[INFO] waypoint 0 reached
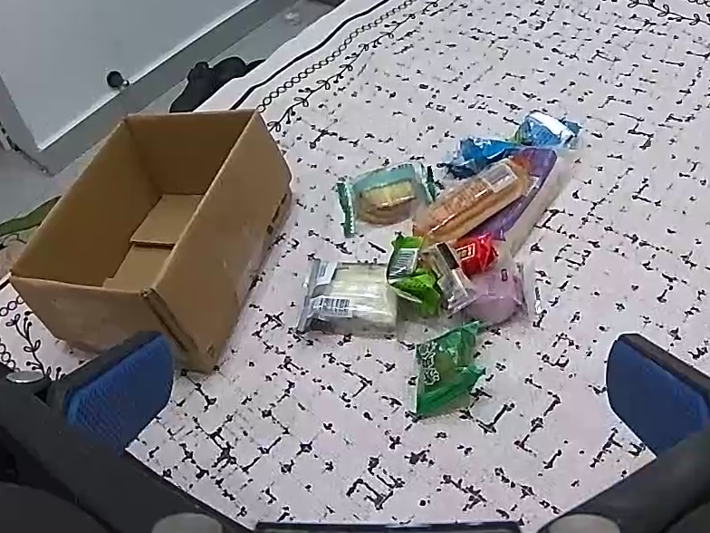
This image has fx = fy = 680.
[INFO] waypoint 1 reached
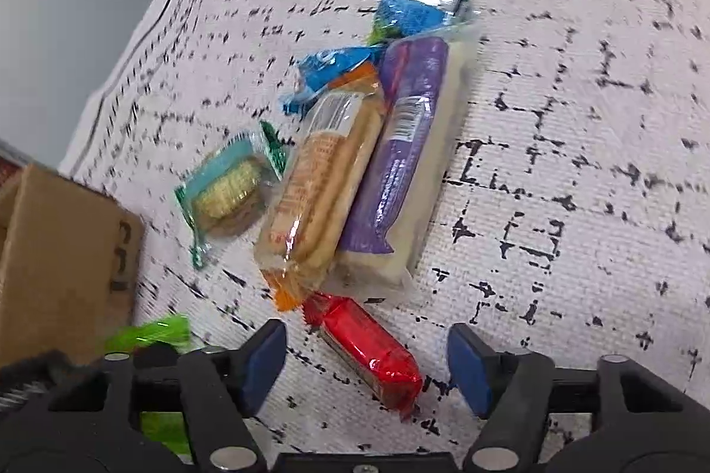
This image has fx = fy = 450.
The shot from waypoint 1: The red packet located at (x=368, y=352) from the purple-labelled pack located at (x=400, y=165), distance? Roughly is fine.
Around 7 cm, point to point.

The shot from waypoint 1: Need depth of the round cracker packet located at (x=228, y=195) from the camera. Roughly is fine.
About 24 cm.

